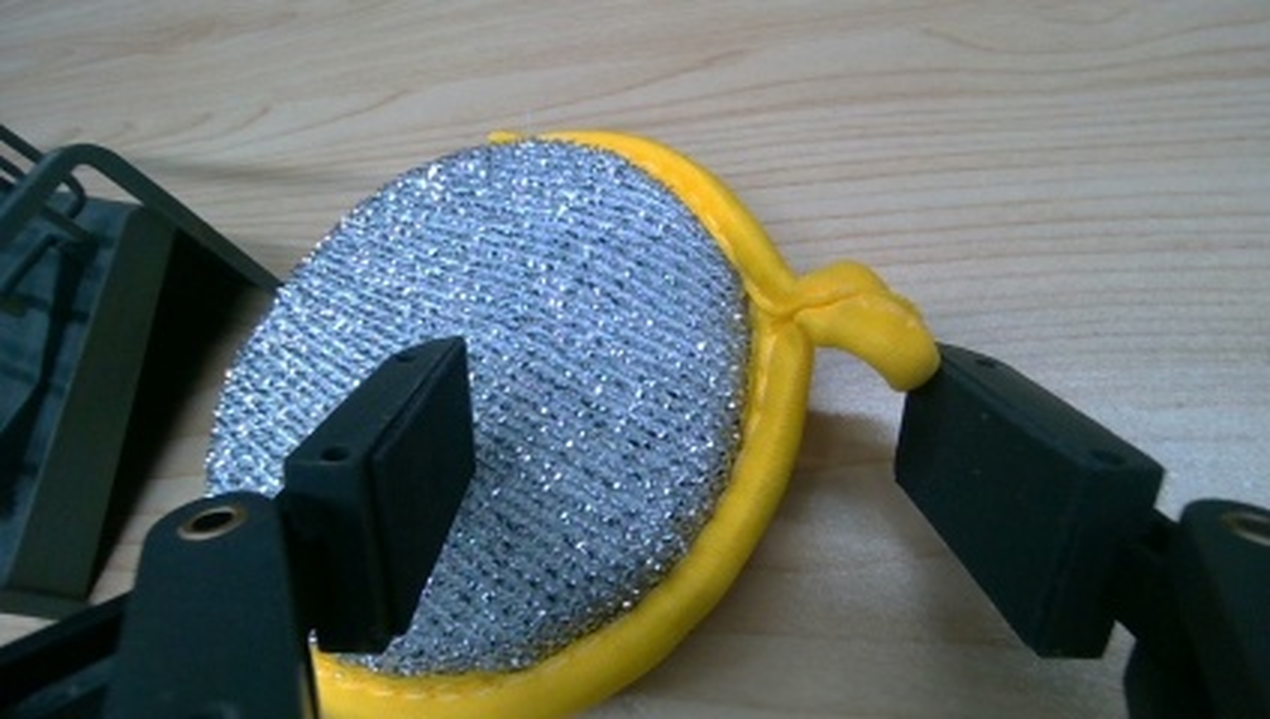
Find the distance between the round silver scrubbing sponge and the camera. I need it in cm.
about 11.2 cm

